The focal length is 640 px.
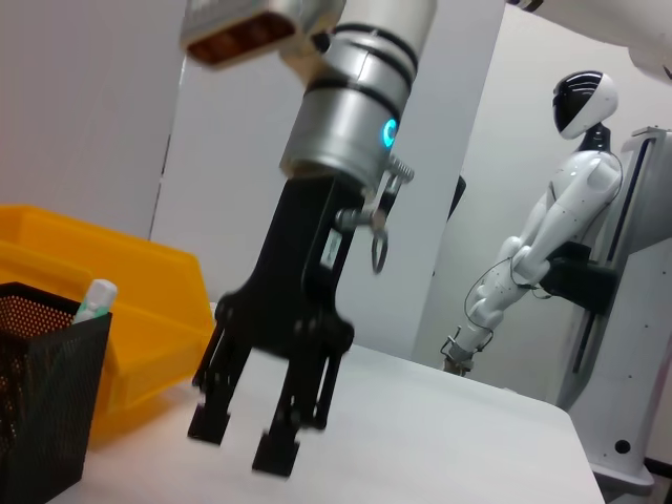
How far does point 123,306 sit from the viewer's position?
564mm

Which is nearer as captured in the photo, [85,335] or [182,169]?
[85,335]

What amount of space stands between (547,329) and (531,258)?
2.449 ft

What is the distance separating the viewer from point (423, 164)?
838mm

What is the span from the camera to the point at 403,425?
60.8 centimetres

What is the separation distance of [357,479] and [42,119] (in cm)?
49.3

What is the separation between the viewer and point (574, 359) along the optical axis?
6.422ft

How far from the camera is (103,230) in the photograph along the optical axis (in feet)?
1.87

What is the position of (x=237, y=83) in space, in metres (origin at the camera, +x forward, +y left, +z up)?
(0.859, 0.122, 0.229)

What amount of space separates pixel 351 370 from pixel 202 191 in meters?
0.33

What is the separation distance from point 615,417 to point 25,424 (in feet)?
6.18

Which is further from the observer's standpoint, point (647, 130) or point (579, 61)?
point (579, 61)

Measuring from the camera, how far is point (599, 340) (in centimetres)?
189.7

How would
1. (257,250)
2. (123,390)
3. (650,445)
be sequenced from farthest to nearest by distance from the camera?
1. (650,445)
2. (257,250)
3. (123,390)

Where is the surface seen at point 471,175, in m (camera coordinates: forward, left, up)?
(2.475, -0.551, 0.304)

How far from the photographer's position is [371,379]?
0.71 metres

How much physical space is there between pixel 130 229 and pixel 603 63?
81.51 inches

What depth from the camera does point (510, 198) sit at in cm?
246.0

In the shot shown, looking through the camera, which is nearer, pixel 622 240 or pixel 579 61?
pixel 622 240

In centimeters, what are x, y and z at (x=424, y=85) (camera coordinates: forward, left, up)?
(82.6, -12.3, 21.8)

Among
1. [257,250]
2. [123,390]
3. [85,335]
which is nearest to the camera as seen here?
[85,335]

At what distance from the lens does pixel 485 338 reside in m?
1.93

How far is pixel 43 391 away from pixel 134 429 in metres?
0.15
